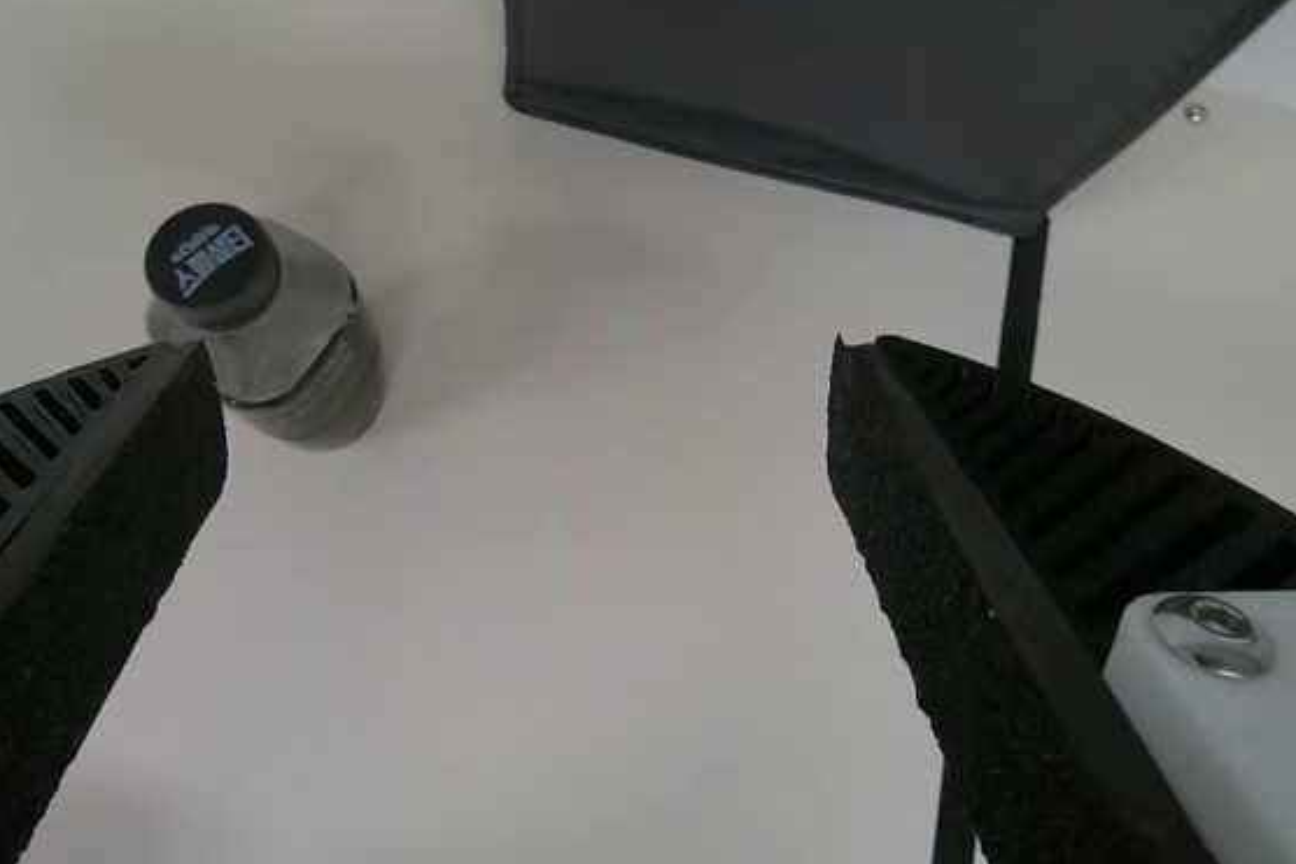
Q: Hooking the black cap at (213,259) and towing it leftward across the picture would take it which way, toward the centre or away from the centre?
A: away from the centre
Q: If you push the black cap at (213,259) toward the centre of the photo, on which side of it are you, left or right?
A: left
